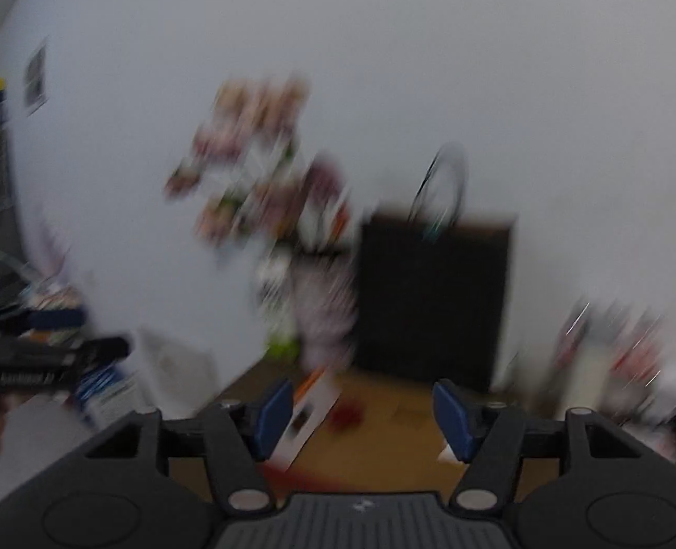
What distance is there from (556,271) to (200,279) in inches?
34.88

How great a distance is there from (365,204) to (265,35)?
42.3cm

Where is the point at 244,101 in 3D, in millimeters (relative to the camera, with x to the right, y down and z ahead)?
(-139, -253, 519)

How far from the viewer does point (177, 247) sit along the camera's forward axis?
1051 mm

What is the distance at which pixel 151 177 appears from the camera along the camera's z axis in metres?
1.009

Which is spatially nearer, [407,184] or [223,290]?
[407,184]

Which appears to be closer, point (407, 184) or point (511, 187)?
point (511, 187)

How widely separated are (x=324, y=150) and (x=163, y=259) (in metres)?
0.669

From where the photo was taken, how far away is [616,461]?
53 mm

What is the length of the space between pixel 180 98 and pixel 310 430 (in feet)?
2.725

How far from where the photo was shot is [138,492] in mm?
52

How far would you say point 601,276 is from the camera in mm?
531

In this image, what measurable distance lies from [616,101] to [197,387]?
4.599 feet

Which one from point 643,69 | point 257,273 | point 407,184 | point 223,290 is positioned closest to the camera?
point 643,69

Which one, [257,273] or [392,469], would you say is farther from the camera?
[257,273]

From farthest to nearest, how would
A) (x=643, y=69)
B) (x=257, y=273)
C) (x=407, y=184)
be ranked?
1. (x=257, y=273)
2. (x=407, y=184)
3. (x=643, y=69)

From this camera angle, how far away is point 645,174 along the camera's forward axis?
1.446 feet

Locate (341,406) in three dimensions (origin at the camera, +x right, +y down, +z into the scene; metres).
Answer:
(0.003, 0.219, 0.621)

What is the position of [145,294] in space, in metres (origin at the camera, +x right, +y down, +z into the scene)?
(-0.672, 0.061, 1.231)

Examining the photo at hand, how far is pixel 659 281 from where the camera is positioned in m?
0.475

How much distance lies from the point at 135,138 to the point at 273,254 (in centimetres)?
64.1

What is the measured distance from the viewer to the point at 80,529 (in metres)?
0.040

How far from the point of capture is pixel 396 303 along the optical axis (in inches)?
24.75
